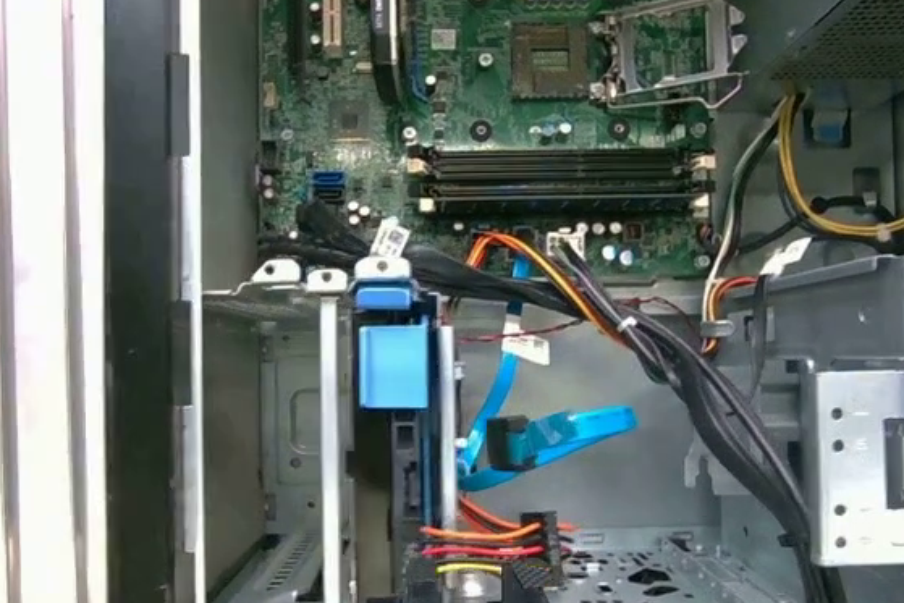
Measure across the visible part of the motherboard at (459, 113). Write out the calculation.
Physical size ≈ 24.2 cm
Edge pixels: (261, 113), (709, 113)
Apparent size = 709 − 261 = 448 px
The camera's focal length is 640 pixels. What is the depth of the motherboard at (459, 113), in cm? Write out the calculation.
Distance from the camera = focal length × physical size / apparent size = 640 × 24.2 / 448 = 34.6 cm
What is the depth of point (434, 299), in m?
0.21
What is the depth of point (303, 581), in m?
0.26
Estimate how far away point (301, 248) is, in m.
0.29
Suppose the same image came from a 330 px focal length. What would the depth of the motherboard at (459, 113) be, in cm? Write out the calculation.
Distance from the camera = focal length × physical size / apparent size = 330 × 24.2 / 448 = 17.8 cm
